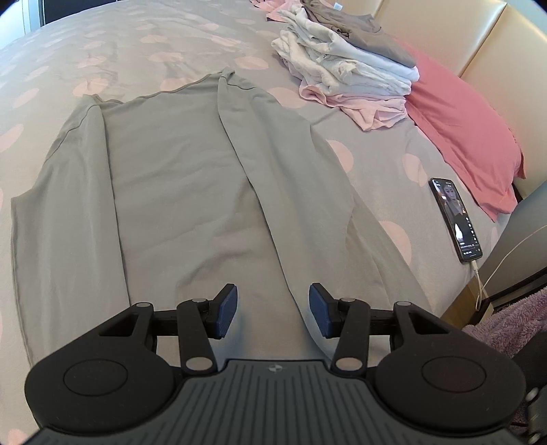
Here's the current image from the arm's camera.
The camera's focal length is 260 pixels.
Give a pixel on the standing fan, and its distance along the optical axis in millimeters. standing fan not found
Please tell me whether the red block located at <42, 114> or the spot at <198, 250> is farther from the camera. red block not found
Does the photo show a bed? True or false? true
Where in the image can you see a lit phone? <456, 219>
